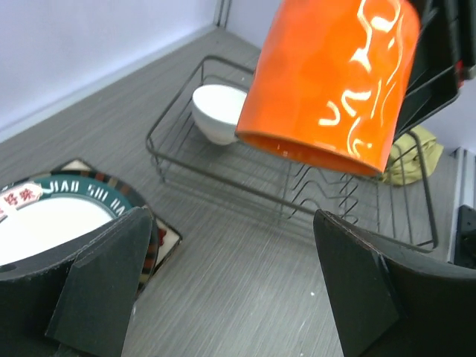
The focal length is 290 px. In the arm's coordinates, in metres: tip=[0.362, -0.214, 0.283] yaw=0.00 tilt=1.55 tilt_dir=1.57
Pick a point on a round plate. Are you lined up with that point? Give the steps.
Round plate: at (50, 208)
Where the gripper would land if lowered straight down: (191, 329)
Offset right in the image ≈ -0.194 m
Offset up in the image ≈ 0.125 m
Image right, in the arm's axes = (cos(yaw), sin(yaw)) = (cos(0.00), sin(0.00)) = (1.000, 0.000)
Image up, in the arm's axes = (-sin(yaw), cos(yaw)) = (0.000, 1.000)
Move = offset right × image right + offset up × image up = -0.194 × (1.000, 0.000) + 0.125 × (0.000, 1.000) = (-0.194, 0.125) m
Target = tip + move = (0.362, -0.214) + (-0.194, 0.125) = (0.168, -0.089) m
Distance to move = √((-0.194)² + 0.125²) = 0.231 m
Lined up (within 0.02 m)? 0.231 ≥ 0.02, so no
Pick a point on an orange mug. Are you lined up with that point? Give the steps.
Orange mug: at (323, 103)
Where the gripper would land if lowered straight down: (191, 329)
Offset right in the image ≈ 0.034 m
Offset up in the image ≈ 0.034 m
Image right, in the arm's axes = (cos(yaw), sin(yaw)) = (cos(0.00), sin(0.00)) = (1.000, 0.000)
Image up, in the arm's axes = (-sin(yaw), cos(yaw)) = (0.000, 1.000)
Move = offset right × image right + offset up × image up = 0.034 × (1.000, 0.000) + 0.034 × (0.000, 1.000) = (0.034, 0.034) m
Target = tip + move = (0.362, -0.214) + (0.034, 0.034) = (0.396, -0.180) m
Distance to move = √(0.034² + 0.034²) = 0.048 m
Lined up (within 0.02 m)? 0.048 ≥ 0.02, so no
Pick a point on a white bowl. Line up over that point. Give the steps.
White bowl: at (217, 107)
Where the gripper would land if lowered straight down: (191, 329)
Offset right in the image ≈ 0.006 m
Offset up in the image ≈ 0.305 m
Image right, in the arm's axes = (cos(yaw), sin(yaw)) = (cos(0.00), sin(0.00)) = (1.000, 0.000)
Image up, in the arm's axes = (-sin(yaw), cos(yaw)) = (0.000, 1.000)
Move = offset right × image right + offset up × image up = 0.006 × (1.000, 0.000) + 0.305 × (0.000, 1.000) = (0.006, 0.305) m
Target = tip + move = (0.362, -0.214) + (0.006, 0.305) = (0.368, 0.091) m
Distance to move = √(0.006² + 0.305²) = 0.305 m
Lined up already (within 0.02 m)? 0.305 ≥ 0.02, so no
